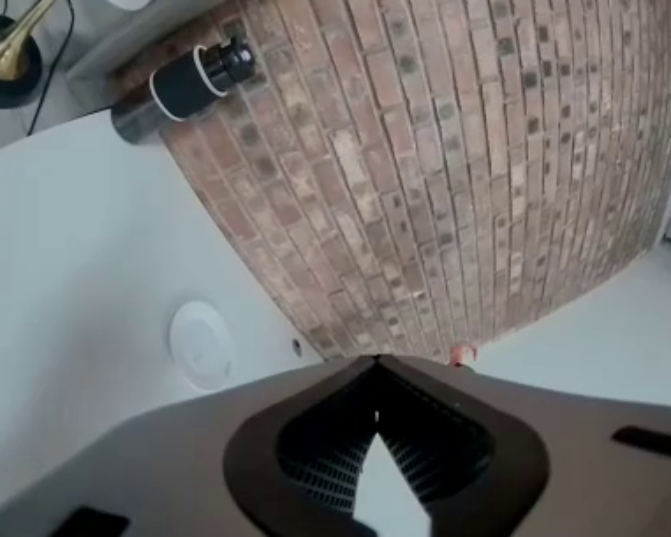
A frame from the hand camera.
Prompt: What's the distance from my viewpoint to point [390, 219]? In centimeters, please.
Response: 62.1 centimeters.

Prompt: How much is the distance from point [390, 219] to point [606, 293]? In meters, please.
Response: 1.259 meters.

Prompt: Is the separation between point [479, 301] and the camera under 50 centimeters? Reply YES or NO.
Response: NO.

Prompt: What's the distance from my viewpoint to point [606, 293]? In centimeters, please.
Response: 92.7 centimeters.

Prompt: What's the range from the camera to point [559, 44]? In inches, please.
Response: 13.6 inches.

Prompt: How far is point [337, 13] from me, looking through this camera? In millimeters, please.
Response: 341 millimeters.

